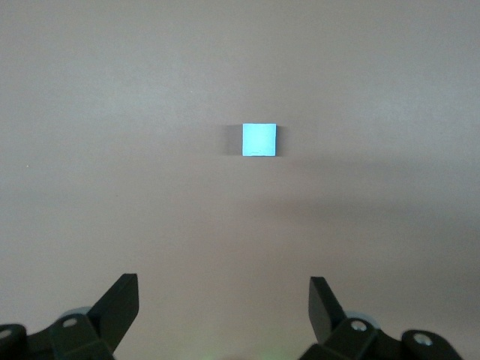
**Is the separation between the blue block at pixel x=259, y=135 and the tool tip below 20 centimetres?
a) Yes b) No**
b

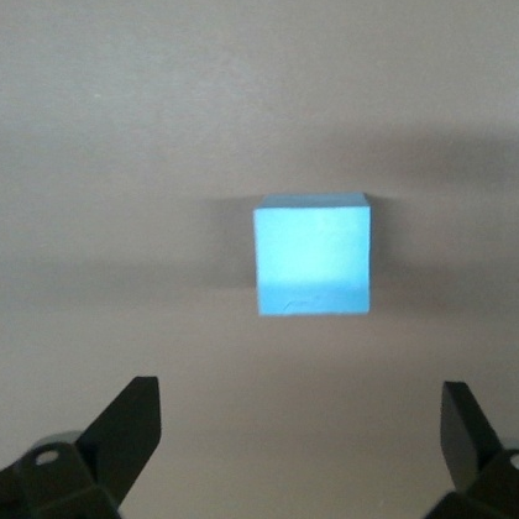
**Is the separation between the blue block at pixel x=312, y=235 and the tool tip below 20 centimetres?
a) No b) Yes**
b

